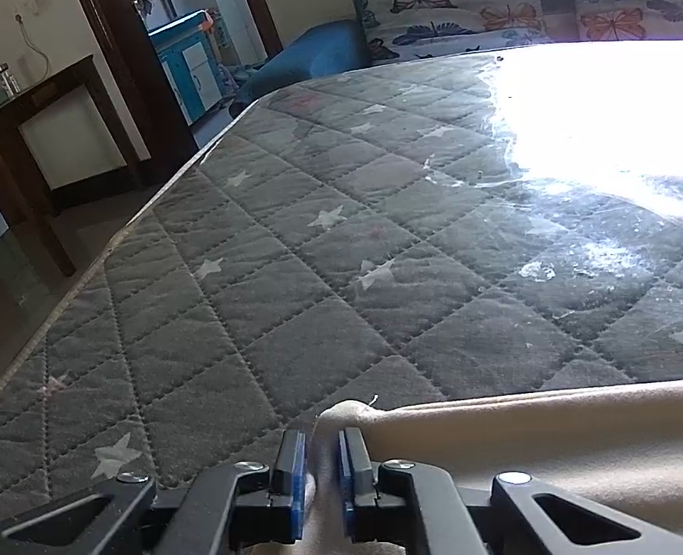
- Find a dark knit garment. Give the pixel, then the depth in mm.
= Not in the image
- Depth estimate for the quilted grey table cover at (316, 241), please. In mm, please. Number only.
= 296
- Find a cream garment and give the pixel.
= (636, 439)
